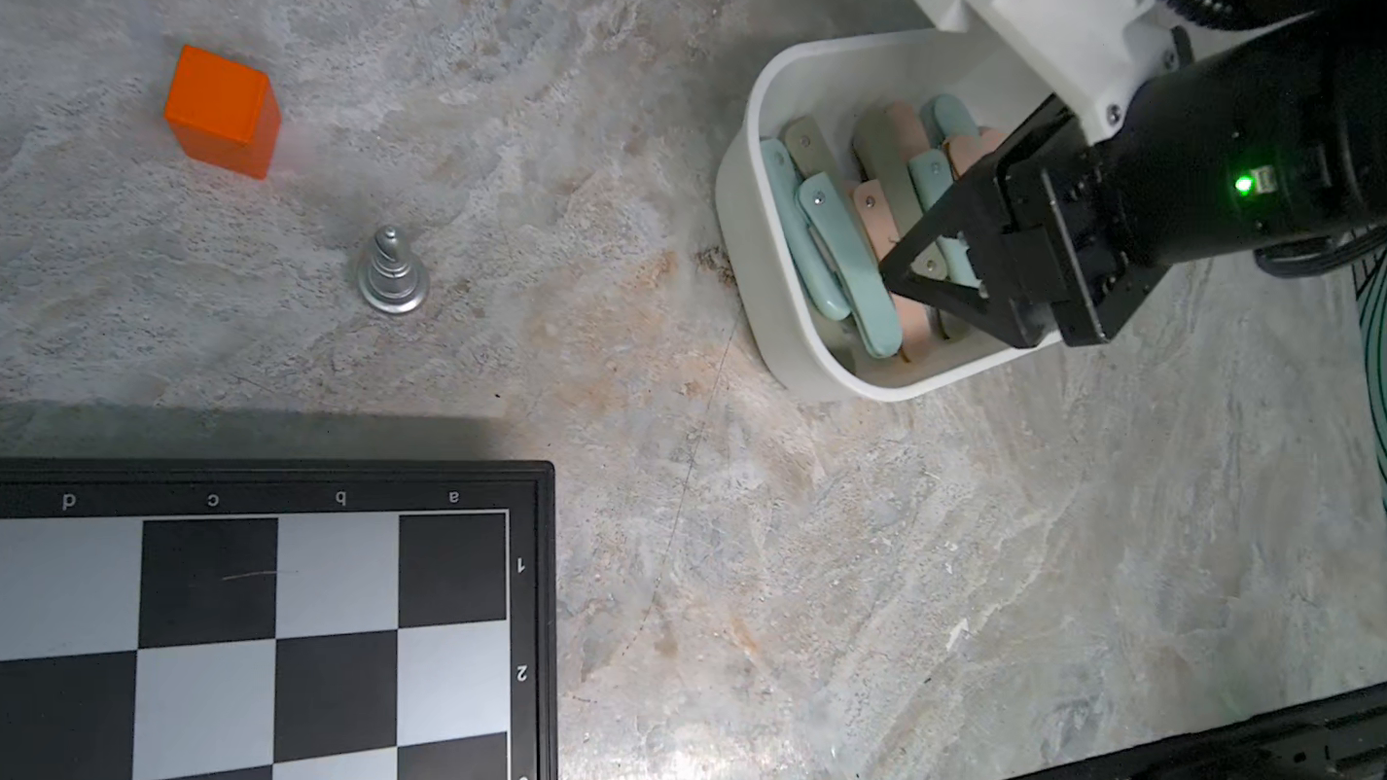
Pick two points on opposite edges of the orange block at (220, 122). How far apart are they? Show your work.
True span ≈ 3.7 cm
Edge pixels: (208, 161), (239, 64)
Span in the image = √((239 − 208)² + (161 − 64)²) = 102 px
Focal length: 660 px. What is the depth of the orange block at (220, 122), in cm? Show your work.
Depth = focal length × true span ÷ span in the image = 660 × 3.7 ÷ 102 = 23.9 cm
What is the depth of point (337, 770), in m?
0.229
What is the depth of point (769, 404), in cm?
35.3
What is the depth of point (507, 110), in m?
0.313
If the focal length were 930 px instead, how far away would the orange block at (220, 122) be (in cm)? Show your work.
Depth = focal length × true span ÷ span in the image = 930 × 3.7 ÷ 102 = 33.7 cm
